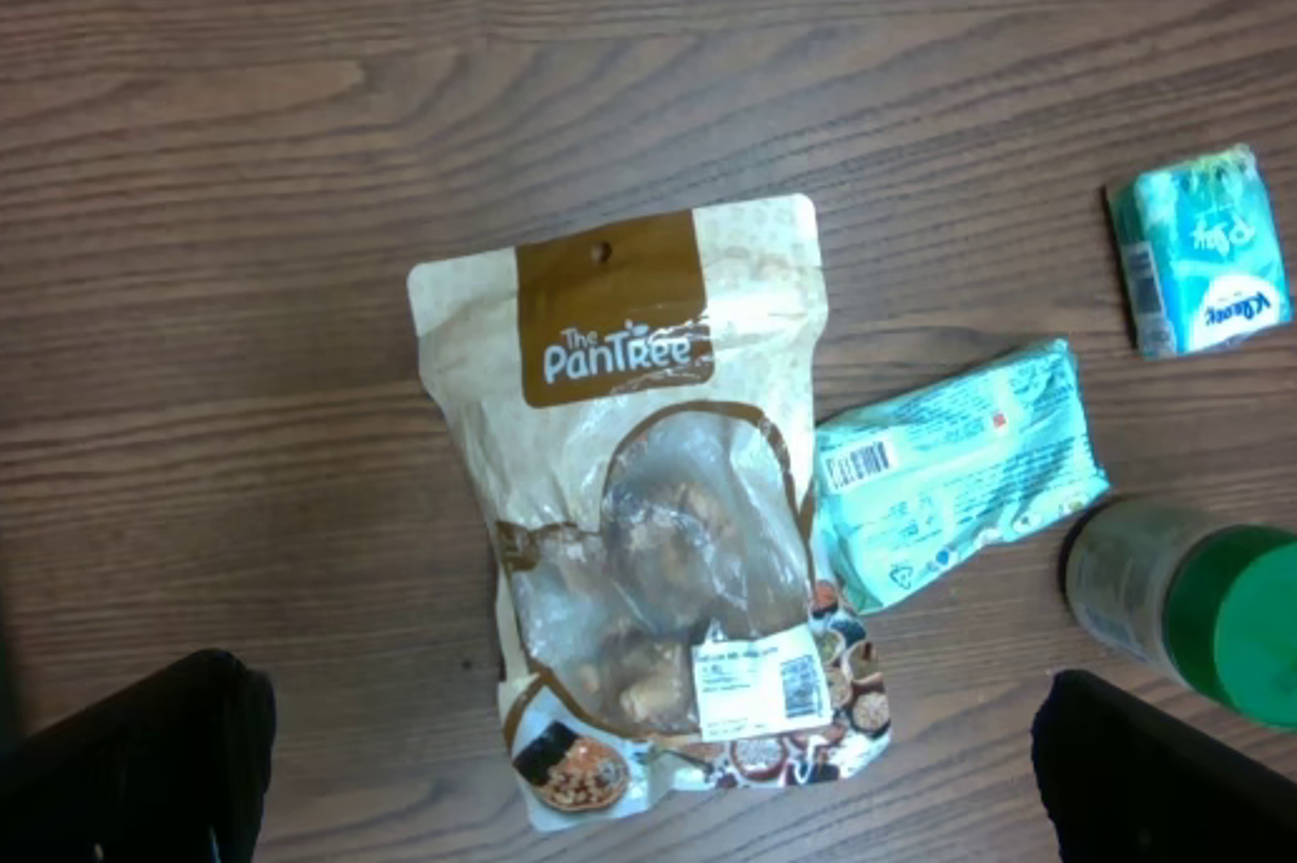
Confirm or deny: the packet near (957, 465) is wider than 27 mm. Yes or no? Yes
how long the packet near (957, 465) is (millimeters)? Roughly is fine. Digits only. 105
